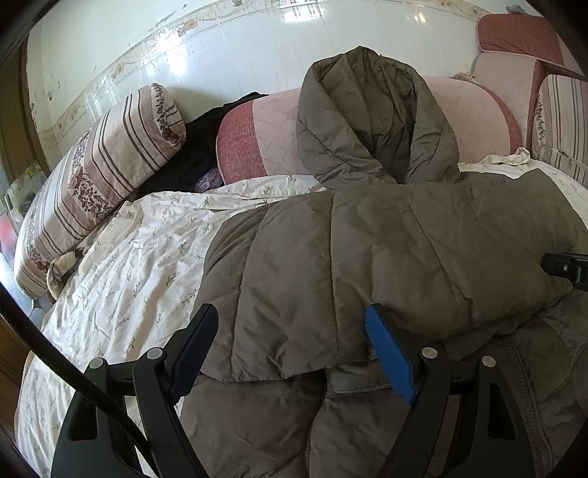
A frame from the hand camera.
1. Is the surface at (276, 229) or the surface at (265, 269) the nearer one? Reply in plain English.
The surface at (265, 269) is in front.
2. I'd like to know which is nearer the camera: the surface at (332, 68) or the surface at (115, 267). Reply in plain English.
the surface at (332, 68)
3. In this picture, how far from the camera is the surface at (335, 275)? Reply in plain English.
Roughly 13.6 cm from the viewpoint.
